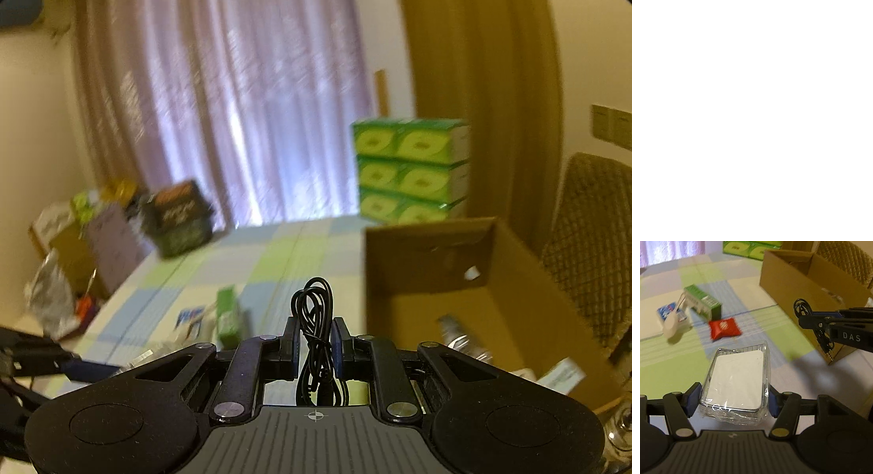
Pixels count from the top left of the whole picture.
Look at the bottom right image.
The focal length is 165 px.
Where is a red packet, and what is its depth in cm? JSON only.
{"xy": [724, 329], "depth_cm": 34.8}
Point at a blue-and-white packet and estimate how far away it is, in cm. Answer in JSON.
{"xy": [665, 312], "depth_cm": 35.3}
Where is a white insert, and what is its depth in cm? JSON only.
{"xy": [738, 381], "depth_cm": 14.3}
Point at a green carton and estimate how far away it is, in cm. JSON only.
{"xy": [702, 302], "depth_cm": 34.4}
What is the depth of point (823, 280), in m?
0.479
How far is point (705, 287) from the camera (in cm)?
48.5
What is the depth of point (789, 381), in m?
0.294
